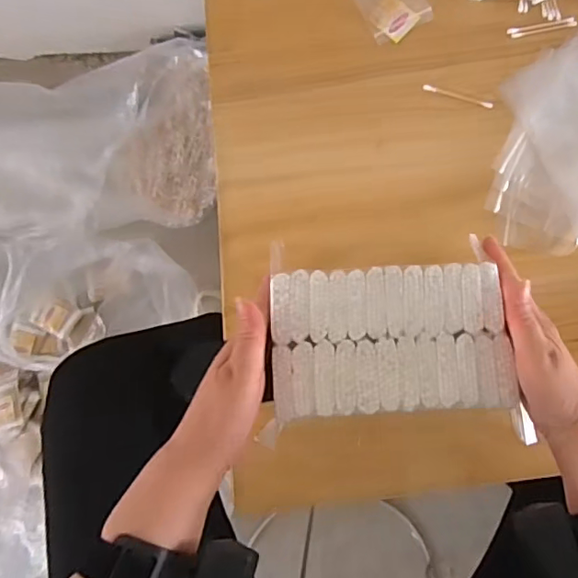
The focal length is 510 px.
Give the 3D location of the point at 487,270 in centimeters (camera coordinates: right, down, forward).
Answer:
(16.4, -1.5, 40.1)

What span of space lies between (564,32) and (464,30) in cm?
10.5

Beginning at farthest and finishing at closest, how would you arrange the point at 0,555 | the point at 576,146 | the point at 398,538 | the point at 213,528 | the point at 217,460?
the point at 398,538 > the point at 0,555 > the point at 213,528 > the point at 576,146 > the point at 217,460

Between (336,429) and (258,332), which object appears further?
(336,429)

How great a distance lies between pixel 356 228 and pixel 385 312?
0.11 m

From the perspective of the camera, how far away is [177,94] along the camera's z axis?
3.095 feet

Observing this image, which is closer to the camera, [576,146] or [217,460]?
[217,460]

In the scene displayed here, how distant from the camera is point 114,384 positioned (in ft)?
1.77

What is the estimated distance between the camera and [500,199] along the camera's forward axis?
470mm

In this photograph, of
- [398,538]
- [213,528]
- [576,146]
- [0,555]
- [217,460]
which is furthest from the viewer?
[398,538]

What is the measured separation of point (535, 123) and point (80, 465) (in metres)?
0.55

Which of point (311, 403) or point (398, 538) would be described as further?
point (398, 538)

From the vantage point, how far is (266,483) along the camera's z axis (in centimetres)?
48.1

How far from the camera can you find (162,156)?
3.060 ft

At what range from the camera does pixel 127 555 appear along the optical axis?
33.6 cm

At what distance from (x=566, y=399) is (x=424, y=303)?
0.12m

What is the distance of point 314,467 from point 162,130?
0.72m

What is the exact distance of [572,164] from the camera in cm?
46.7

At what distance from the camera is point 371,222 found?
0.49 m

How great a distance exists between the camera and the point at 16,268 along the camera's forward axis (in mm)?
789

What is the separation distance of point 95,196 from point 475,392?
0.72 meters

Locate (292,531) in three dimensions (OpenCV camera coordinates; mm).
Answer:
(15, 414, 932)

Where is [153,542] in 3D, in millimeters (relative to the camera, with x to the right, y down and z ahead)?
(-79, 154, 346)
